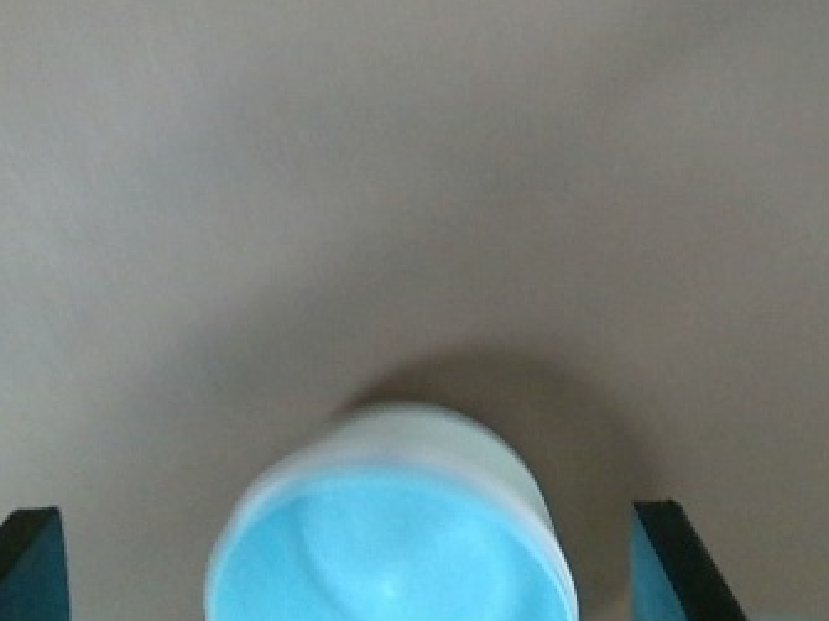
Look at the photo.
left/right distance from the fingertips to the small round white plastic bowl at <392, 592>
0.005 metres to the right

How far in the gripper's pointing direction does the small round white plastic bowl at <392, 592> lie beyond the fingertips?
0.155 metres

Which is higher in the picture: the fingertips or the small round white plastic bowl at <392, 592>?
the fingertips

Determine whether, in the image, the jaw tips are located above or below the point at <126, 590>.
above

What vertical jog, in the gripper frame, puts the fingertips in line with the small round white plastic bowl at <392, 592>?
0.105 metres down

